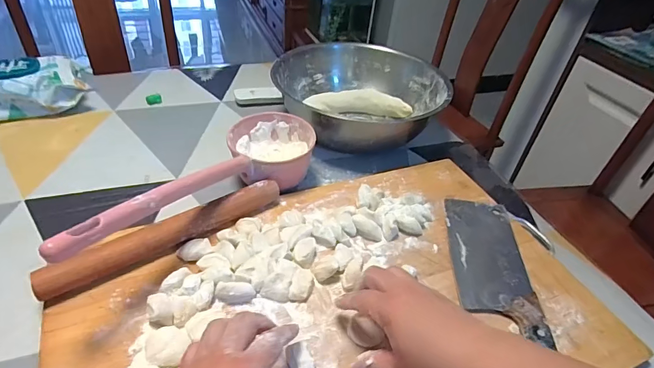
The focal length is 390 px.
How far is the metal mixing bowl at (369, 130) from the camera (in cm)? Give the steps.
Edge pixels: (274, 86), (452, 86)
Real size ≈ 31.5 cm
Size in the image = 452 - 274 = 178 px
Depth = focal length × real size / size in the image = 390 × 31.5 / 178 = 69.0 cm
